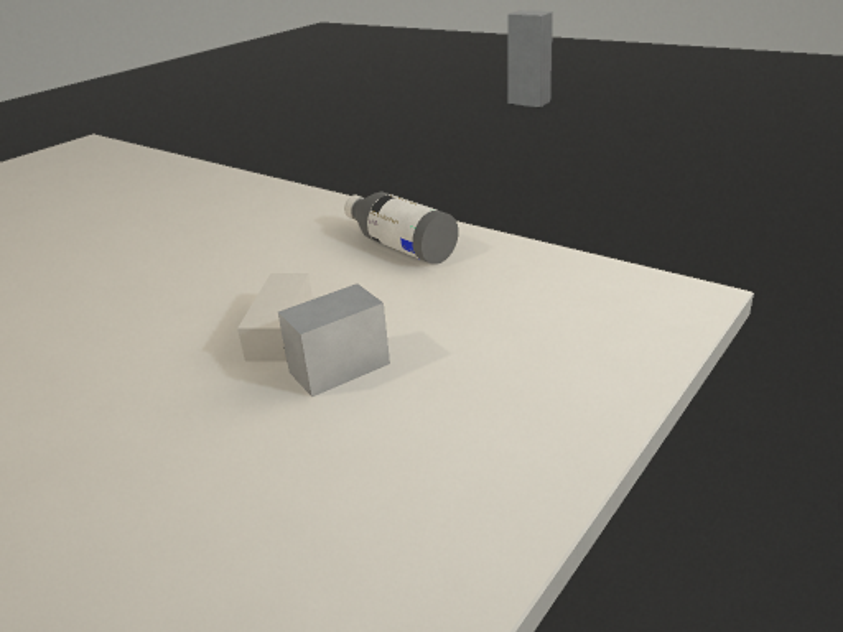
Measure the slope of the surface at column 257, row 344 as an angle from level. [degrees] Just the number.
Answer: 90
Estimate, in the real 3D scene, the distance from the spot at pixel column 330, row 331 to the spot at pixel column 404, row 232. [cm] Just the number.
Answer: 24.0
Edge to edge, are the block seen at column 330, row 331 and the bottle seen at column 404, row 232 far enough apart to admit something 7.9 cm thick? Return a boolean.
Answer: True
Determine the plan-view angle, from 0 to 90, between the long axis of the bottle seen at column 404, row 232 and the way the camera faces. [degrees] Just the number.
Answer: 42
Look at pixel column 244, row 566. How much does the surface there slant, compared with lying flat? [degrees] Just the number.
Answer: 0
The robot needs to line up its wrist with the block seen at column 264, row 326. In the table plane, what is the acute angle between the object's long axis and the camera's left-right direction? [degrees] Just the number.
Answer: 84
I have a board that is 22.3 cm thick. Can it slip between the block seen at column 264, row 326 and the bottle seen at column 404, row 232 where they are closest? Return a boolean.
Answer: False
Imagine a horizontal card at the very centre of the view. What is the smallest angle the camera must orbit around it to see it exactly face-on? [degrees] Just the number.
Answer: 59
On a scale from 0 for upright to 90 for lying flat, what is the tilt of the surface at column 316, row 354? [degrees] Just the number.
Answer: 0
